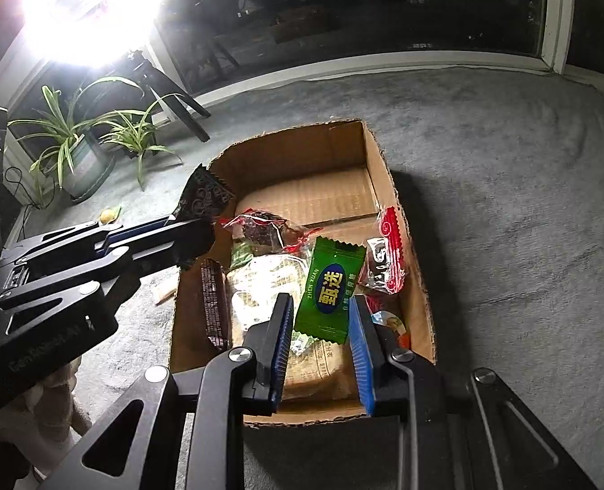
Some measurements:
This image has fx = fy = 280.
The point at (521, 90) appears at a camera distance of 32.7 centimeters.
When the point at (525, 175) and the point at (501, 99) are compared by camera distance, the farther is the point at (501, 99).
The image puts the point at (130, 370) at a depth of 23.7 centimeters.
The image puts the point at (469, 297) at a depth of 19.9 centimeters.
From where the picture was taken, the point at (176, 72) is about 45.4 centimeters away.
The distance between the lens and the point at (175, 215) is 13.1 centimeters.
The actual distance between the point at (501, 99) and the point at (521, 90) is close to 8.3 centimeters.
